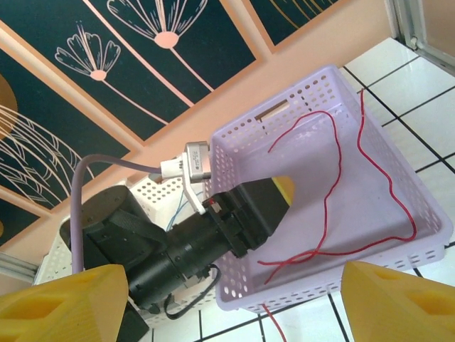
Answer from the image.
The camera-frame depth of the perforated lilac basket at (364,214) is 37.3 cm.
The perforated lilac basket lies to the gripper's right.
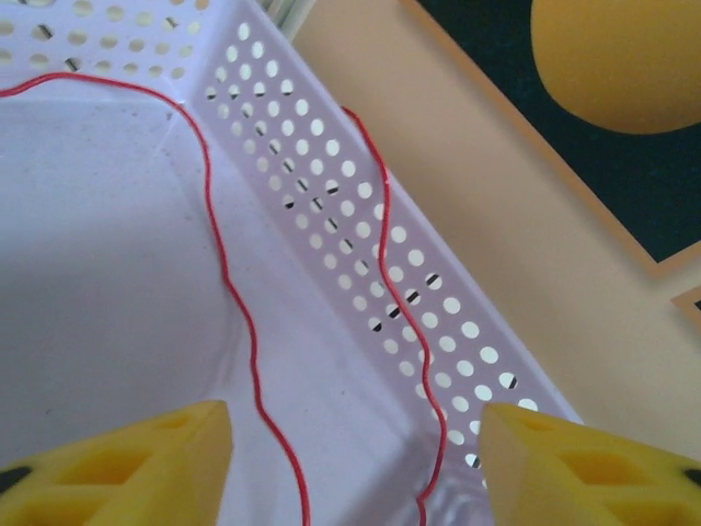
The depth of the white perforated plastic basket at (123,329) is 17.9 cm.
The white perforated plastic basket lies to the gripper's left.
